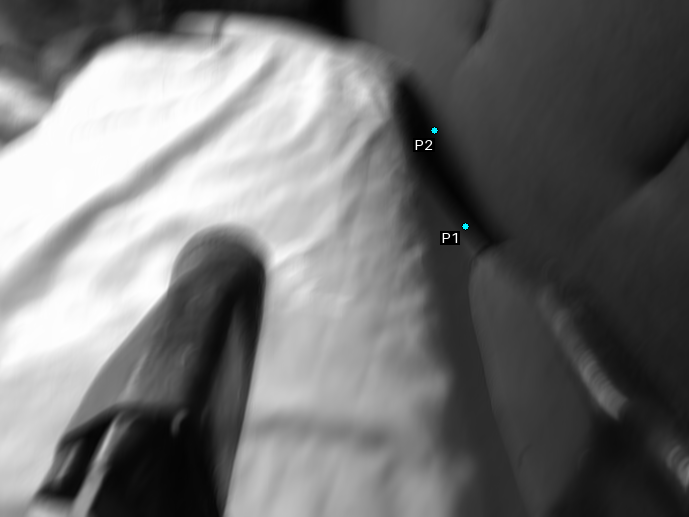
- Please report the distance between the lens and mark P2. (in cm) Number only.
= 57.3
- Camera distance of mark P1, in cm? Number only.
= 54.1
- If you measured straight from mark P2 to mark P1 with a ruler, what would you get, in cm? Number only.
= 13.1
